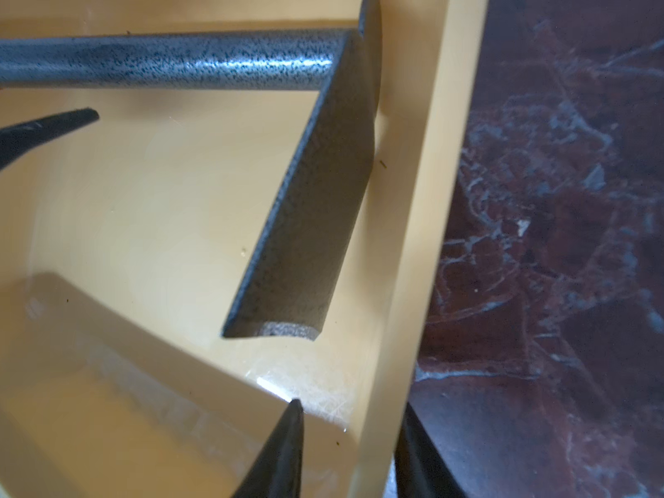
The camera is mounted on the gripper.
The z-distance from the camera to the small hoe near (150, 60) is 13.5 cm.
The surface at (130, 235) sits 21.1 cm from the camera.
Seen from the camera, of the surface at (640, 262) and the surface at (133, 67) the further one is the surface at (133, 67).
Relative to the camera, the surface at (144, 303) is deeper than the surface at (465, 368) by 8.3 cm.
